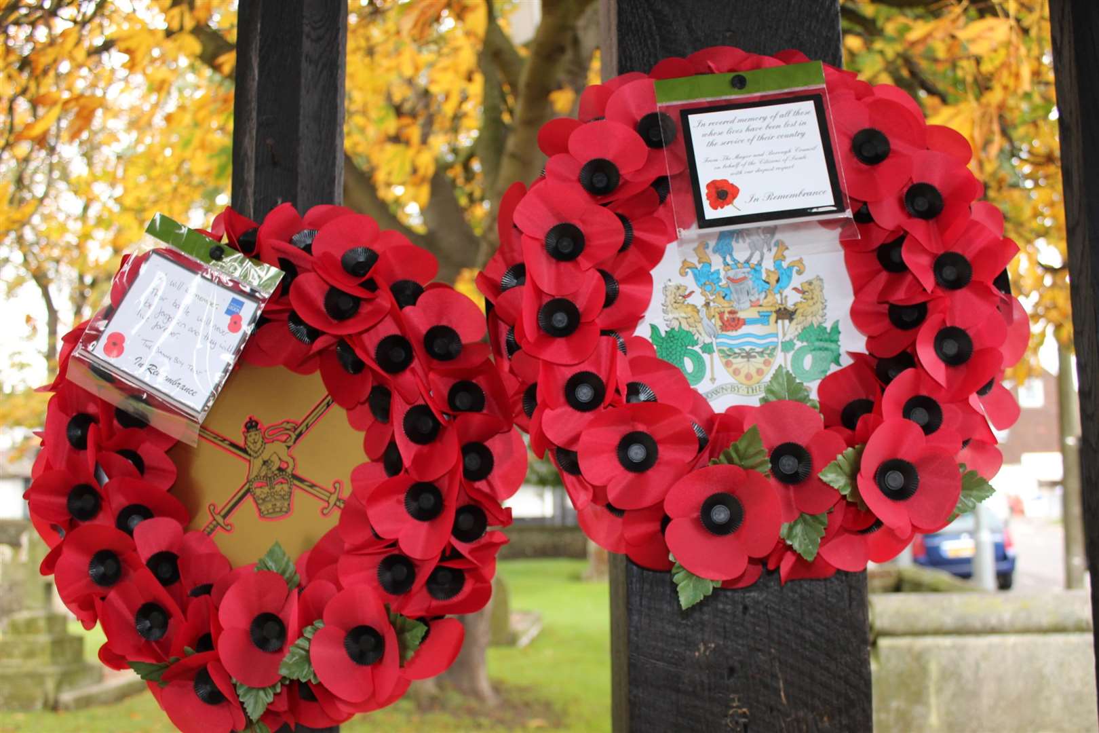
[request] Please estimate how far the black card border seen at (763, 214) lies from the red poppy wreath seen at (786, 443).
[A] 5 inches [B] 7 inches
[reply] B
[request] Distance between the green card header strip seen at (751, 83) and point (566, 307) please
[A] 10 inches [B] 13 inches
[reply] A
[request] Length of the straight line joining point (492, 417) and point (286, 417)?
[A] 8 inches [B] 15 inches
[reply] A
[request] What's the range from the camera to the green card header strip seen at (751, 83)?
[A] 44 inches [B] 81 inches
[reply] A
